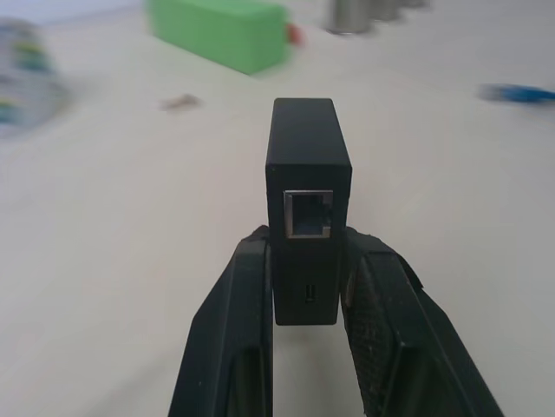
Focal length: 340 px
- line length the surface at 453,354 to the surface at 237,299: 4.0cm
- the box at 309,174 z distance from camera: 7.8cm
